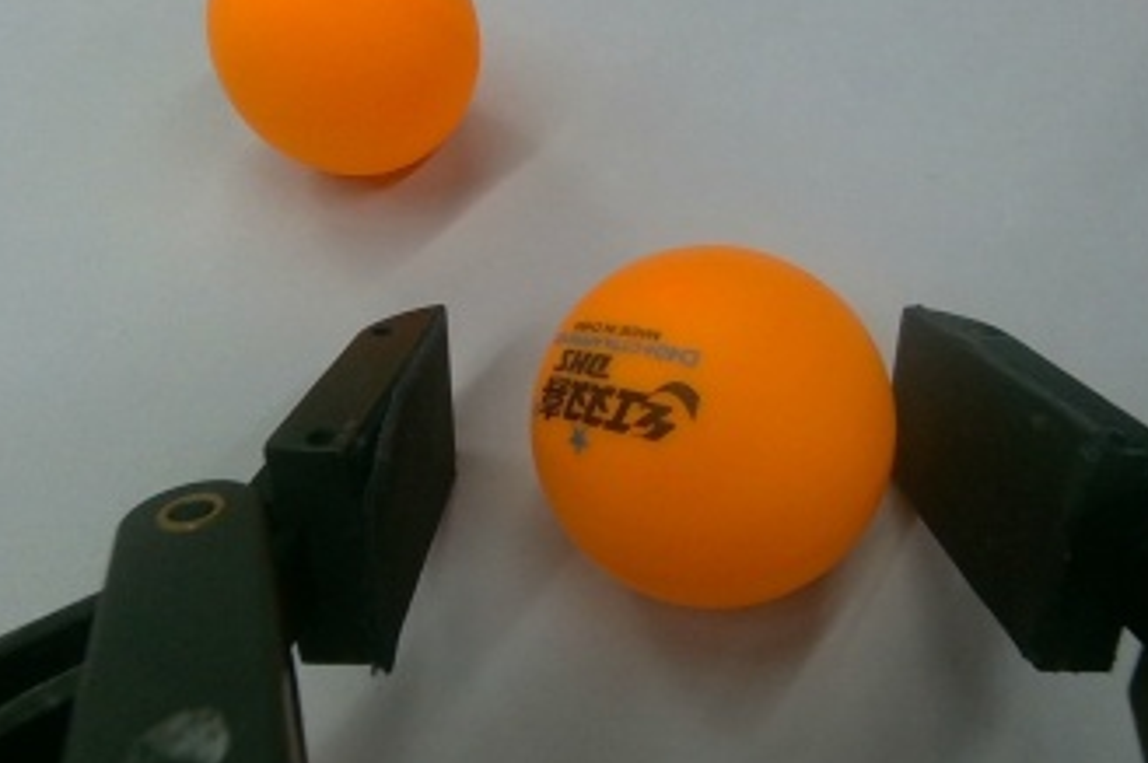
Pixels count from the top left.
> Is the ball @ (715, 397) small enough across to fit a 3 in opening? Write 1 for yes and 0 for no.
1
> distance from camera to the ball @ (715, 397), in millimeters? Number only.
63
